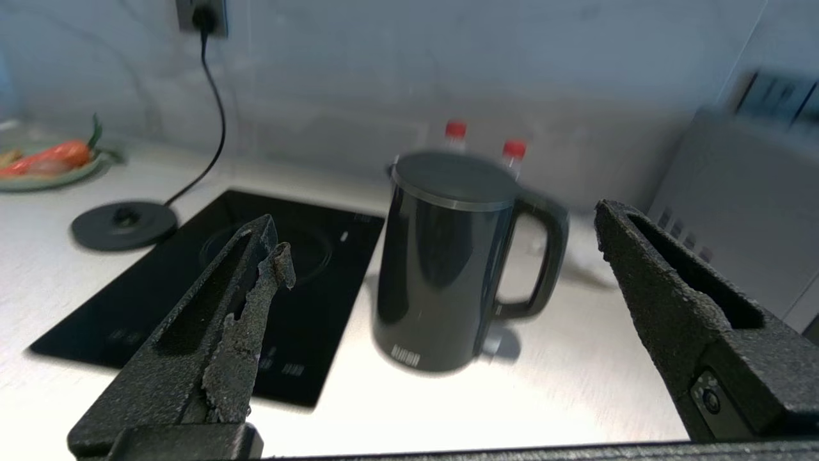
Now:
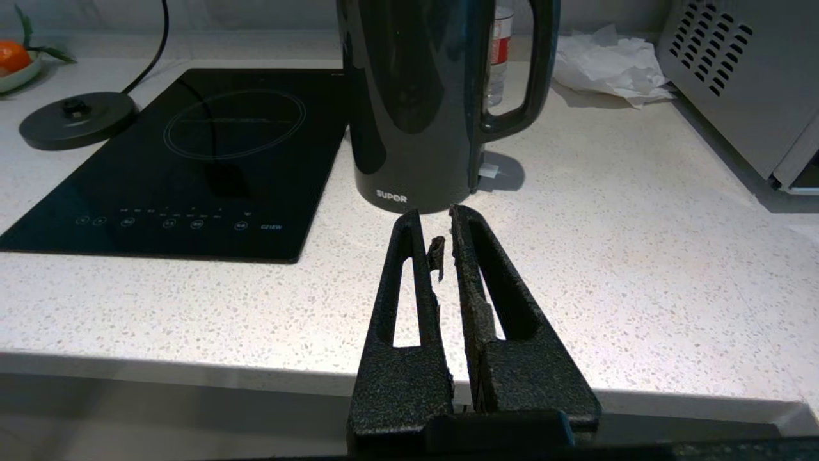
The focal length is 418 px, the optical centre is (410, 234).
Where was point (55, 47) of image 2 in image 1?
[113, 149]
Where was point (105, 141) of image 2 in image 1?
[146, 250]
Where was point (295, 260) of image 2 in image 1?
[314, 407]
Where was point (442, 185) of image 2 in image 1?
[452, 350]
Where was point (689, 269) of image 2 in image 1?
out of view
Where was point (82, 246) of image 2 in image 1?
[112, 362]
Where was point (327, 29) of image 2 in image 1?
[356, 172]
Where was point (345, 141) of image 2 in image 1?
[366, 288]
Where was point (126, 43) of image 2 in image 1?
[177, 156]
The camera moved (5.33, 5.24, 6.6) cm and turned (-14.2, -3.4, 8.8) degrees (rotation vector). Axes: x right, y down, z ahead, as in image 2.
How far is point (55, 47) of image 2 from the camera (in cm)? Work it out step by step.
Same point in image 1: (113, 149)
Lens distortion: small
Corrected for the turn = (113, 149) rotated by (14.2, 3.4, -8.8) degrees = (112, 88)
Parallax in x = 112 - 55 = 57 px
Pixels from centre = 112 - 410 = -298 px
Depth = (focal length × move right - pixels from centre × move ahead) / parallax = (418 × 5.33 - (-298) × 6.6) / 57 = (2227.94 - (-1966.8)) / 57 = 4194.74 / 57 = 73.6 cm
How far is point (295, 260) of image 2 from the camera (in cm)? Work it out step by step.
Same point in image 1: (314, 407)
Lens distortion: small
Corrected for the turn = (314, 407) rotated by (14.2, 3.4, -8.8) degrees = (363, 304)
Parallax in x = 363 - 295 = 68 px
Pixels from centre = 363 - 410 = -47 px
Depth = (focal length × move right - pixels from centre × move ahead) / parallax = (418 × 5.33 - (-47) × 6.6) / 68 = (2227.94 - (-310.2)) / 68 = 2538.14 / 68 = 37.3 cm
